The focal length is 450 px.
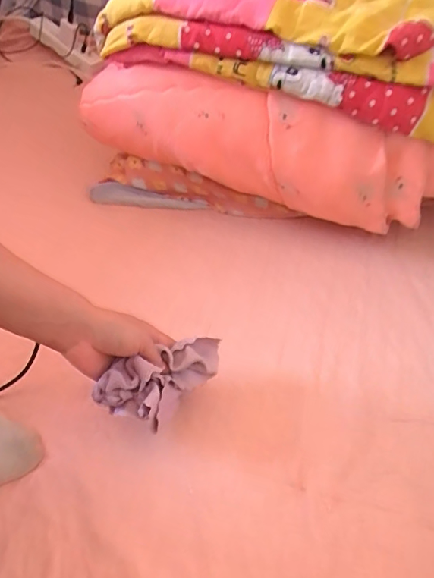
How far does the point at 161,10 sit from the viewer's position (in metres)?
0.57

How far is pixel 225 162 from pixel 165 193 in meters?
0.17

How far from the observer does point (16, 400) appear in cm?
54.1

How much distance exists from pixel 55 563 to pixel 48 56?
106.4 centimetres

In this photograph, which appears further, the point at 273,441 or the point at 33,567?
the point at 273,441

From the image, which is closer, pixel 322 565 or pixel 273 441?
pixel 322 565

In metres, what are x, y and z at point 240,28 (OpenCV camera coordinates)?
(0.028, -0.304, 0.528)

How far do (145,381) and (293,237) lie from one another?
367mm

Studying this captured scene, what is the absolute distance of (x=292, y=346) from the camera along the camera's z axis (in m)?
0.59

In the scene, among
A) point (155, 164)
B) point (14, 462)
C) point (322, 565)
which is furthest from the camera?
point (155, 164)

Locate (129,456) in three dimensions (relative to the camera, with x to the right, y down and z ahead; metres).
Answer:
(-0.095, 0.182, 0.494)

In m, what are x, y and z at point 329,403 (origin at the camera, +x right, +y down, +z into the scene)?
(0.134, 0.136, 0.537)

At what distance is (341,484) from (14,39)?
1217mm

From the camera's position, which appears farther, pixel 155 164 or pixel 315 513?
pixel 155 164

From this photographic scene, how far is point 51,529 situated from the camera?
0.45 meters

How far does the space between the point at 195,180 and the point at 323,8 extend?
304 millimetres

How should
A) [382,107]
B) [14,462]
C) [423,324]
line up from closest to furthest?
[14,462]
[382,107]
[423,324]

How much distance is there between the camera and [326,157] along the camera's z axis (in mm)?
581

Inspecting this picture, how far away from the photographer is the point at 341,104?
556mm

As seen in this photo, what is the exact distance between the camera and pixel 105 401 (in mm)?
465

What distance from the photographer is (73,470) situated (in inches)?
19.16

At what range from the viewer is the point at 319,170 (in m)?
0.60

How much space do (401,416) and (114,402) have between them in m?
0.33
